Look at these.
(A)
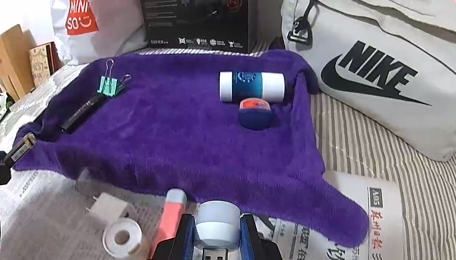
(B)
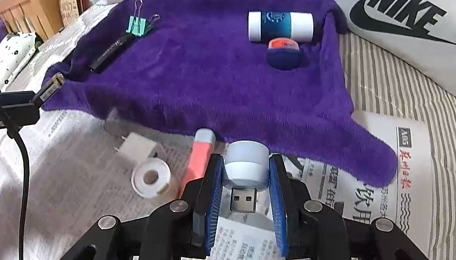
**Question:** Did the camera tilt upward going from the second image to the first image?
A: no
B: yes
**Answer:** B: yes

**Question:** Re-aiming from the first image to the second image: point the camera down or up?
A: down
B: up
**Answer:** A: down

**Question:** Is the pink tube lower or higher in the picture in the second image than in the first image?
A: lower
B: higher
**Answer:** B: higher

